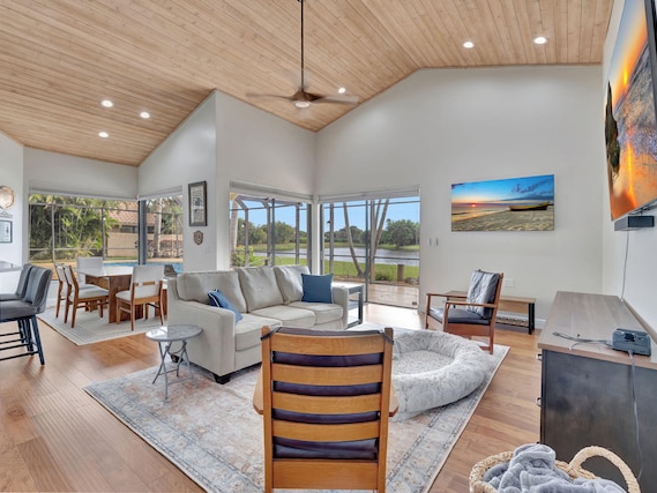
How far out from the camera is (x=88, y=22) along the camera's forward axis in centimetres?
377

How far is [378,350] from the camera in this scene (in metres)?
1.37

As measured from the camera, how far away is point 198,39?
427 centimetres

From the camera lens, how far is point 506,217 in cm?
524

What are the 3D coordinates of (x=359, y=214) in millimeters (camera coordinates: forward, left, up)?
(6947, -606, 636)

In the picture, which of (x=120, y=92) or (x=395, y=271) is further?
(x=395, y=271)

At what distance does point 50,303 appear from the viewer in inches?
252

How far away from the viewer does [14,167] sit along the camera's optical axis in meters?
5.82

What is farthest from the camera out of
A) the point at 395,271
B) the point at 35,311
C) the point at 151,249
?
the point at 151,249

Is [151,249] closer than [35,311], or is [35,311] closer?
[35,311]

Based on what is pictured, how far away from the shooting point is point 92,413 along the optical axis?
8.09 ft

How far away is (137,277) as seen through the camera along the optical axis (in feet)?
15.4

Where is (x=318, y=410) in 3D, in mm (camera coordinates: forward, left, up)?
(1401, 43, -656)

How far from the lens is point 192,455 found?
2.01 metres

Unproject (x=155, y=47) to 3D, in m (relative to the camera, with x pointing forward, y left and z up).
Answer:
(4.28, 2.14, 2.45)

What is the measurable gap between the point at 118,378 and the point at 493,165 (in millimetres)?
5450

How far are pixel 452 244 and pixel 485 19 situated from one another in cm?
304

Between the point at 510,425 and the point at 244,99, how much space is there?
554 cm

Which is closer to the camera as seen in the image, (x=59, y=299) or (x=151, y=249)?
(x=59, y=299)

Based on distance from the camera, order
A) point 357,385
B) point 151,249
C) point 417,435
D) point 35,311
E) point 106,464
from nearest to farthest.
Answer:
point 357,385 → point 106,464 → point 417,435 → point 35,311 → point 151,249

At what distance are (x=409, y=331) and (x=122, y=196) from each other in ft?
21.8

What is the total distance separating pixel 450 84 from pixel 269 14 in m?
3.05

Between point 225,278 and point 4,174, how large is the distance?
487cm
